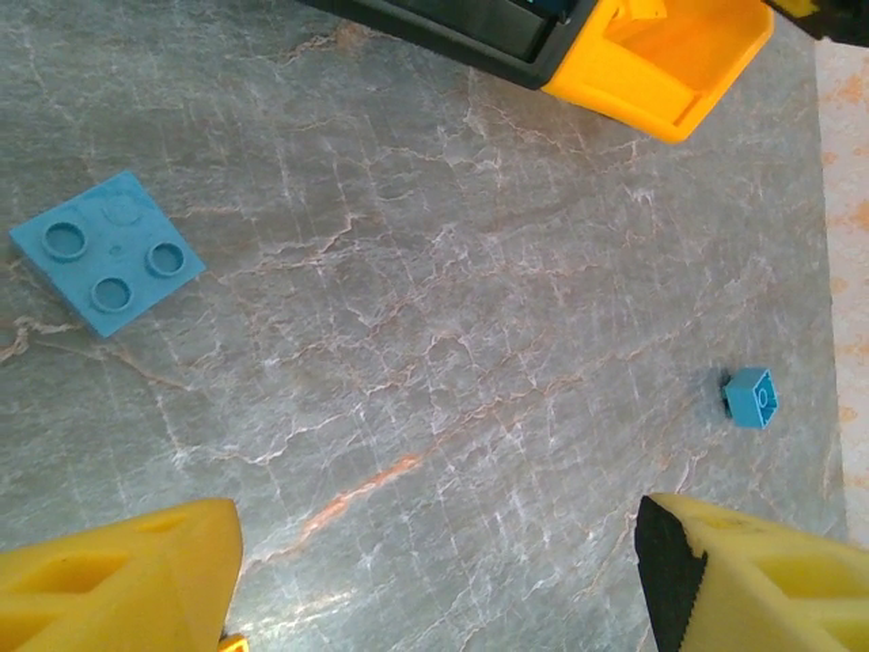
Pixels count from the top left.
Could you work out how far sideways the hand needs to shift to line up with the small blue brick at pixel [750, 397] in inches? A rough figure will do.

Right 8 in.

Quick check: fingertips to the flat blue brick at pixel [109, 251], along the approach axis, how far in inches? A rough figure will do.

Roughly 2 in.

Could you tell me how far to the left or right the flat blue brick at pixel [109, 251] is from the fingers in inches? A rough figure will do.

Left 3 in.

Tell me the along-axis distance from the gripper's tips to the small blue brick at pixel [750, 397]. Report lengths in inches. A rough figure will do.

Roughly 9 in.

